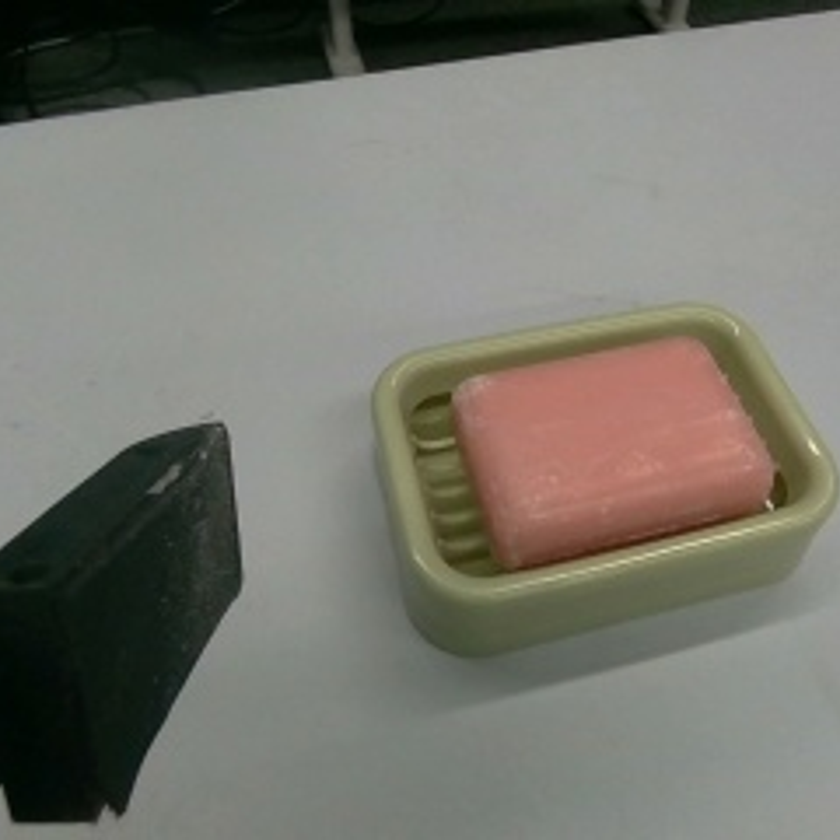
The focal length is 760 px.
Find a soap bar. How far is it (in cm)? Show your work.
Pixel: (614, 446)
Endpoints: (475, 479), (744, 413)
Span in pixels = sqrt((744 - 475)^2 + (479 - 413)^2) = 277 px
Actual span ≈ 7.4 cm
Distance from the camera = focal length * actual span / span in pixels = 760 * 7.4 / 277 = 20.3 cm
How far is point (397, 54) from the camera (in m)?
1.543
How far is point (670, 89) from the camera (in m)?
0.379
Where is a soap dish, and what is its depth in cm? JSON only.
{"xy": [488, 610], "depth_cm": 18.8}
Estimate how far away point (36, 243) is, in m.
0.298
